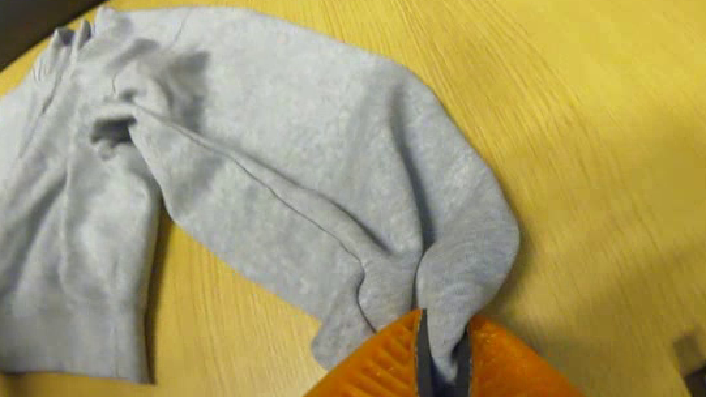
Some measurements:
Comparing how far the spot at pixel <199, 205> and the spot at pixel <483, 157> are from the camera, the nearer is the spot at pixel <483, 157>.
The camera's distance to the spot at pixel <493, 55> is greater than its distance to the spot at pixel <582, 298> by 3.3 inches.
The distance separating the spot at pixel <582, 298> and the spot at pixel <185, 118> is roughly 11.0 inches.
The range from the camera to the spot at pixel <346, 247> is 8.0 inches.
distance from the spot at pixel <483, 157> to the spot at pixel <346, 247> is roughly 3.6 inches
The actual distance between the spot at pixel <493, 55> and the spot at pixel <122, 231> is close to 11.6 inches.
